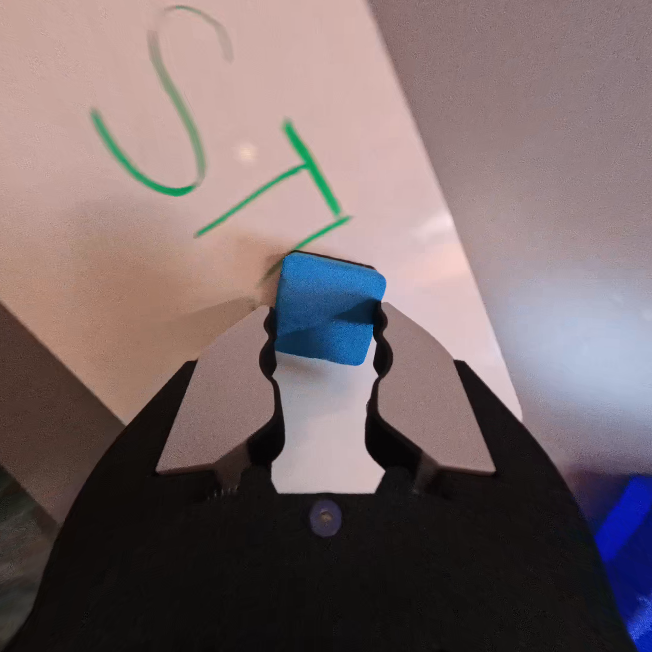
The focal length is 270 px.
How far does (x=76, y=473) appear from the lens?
186 mm

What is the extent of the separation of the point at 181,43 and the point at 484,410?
18.0cm

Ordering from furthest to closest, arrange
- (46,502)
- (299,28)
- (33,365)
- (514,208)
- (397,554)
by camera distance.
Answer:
(46,502), (33,365), (514,208), (299,28), (397,554)

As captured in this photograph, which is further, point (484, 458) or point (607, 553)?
point (607, 553)

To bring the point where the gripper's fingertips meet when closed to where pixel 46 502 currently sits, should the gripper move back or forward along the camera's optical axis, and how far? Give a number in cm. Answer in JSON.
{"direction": "forward", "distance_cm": 4.9}

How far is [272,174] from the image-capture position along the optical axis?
0.131 m

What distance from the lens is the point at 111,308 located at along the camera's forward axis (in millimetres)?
150

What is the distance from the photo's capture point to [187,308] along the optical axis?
0.151 m

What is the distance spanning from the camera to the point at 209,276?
14.6 centimetres

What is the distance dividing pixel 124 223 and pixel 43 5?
83mm

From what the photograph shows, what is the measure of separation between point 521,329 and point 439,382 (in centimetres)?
11.2

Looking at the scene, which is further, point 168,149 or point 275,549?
point 168,149

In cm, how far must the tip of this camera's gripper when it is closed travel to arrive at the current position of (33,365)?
17.4

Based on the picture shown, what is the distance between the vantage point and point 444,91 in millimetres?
123

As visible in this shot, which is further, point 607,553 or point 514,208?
point 607,553

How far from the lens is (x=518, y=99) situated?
0.124 metres

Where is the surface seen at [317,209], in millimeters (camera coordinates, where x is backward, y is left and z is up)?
(-137, 4, 58)

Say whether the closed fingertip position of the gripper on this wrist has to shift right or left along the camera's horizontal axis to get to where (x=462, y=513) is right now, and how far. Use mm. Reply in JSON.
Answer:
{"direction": "right", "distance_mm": 25}

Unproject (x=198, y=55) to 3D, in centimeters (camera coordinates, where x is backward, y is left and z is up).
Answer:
(-11.6, 5.4, 11.5)

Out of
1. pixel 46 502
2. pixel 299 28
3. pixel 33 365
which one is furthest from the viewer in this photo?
pixel 46 502

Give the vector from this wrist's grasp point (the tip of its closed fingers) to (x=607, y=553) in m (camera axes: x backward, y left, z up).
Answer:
(-0.058, -0.208, -0.176)

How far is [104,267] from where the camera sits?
0.468 ft

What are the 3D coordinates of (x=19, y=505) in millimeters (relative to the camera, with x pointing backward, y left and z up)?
(-255, 285, -167)

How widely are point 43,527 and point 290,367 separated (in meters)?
0.381

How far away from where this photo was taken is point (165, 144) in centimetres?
12.6

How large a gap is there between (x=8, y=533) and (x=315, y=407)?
6.079 ft

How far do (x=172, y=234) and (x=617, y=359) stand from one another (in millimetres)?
267
